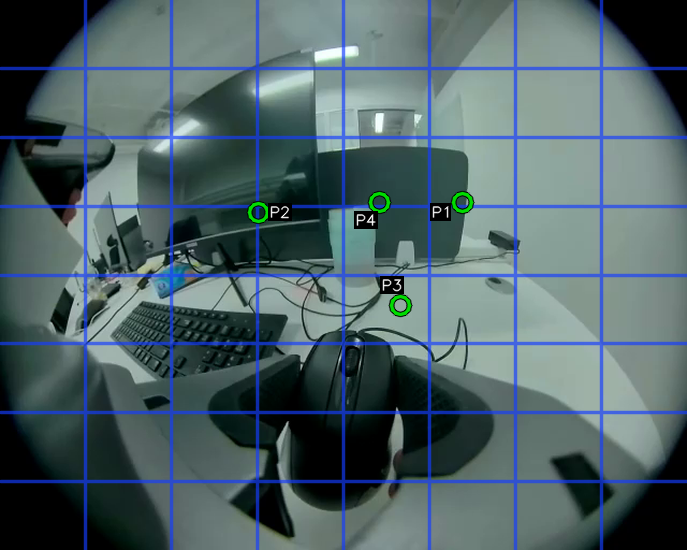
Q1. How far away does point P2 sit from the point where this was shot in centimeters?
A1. 30.4

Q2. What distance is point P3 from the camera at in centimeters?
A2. 26.6

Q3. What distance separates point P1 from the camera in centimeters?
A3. 33.0

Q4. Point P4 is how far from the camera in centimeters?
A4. 36.0

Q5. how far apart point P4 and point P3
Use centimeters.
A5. 24.3

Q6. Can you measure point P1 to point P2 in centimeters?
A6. 47.2

